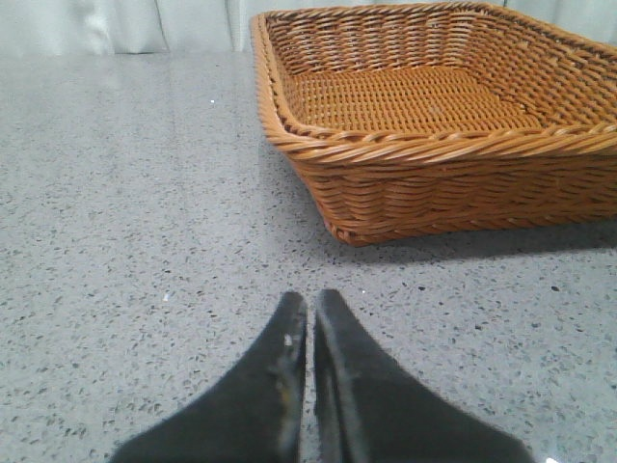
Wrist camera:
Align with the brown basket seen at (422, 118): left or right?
right
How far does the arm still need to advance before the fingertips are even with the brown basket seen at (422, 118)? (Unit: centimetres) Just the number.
27.1
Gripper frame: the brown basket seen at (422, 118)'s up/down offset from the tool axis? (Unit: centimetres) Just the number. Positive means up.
1.1
